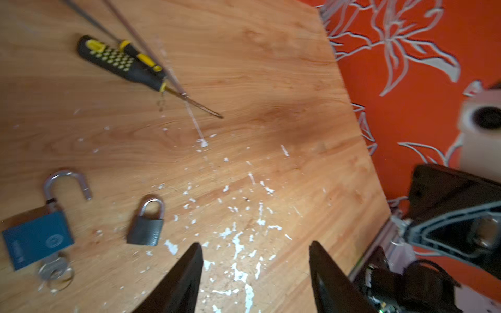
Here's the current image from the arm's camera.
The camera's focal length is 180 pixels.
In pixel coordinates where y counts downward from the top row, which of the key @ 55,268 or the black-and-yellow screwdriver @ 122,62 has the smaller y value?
the black-and-yellow screwdriver
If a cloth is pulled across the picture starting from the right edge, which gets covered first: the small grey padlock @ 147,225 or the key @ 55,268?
the small grey padlock
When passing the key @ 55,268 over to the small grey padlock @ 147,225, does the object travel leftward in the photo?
no
